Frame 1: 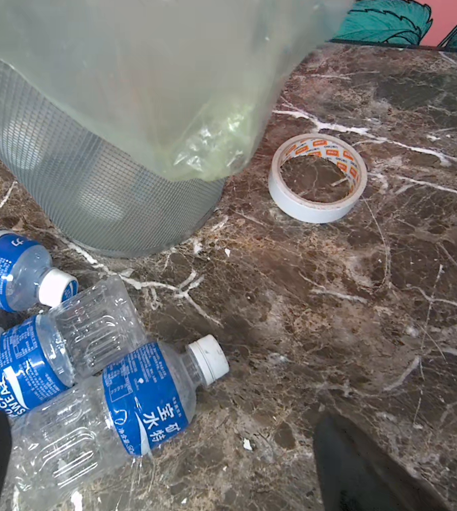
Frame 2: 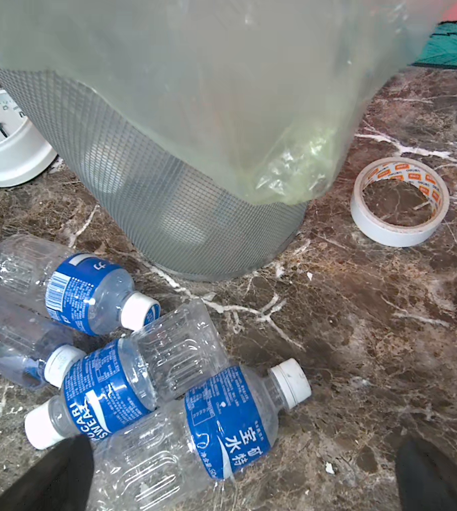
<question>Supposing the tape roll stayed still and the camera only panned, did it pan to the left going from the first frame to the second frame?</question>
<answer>yes</answer>
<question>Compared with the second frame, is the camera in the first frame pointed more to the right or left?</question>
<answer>right</answer>
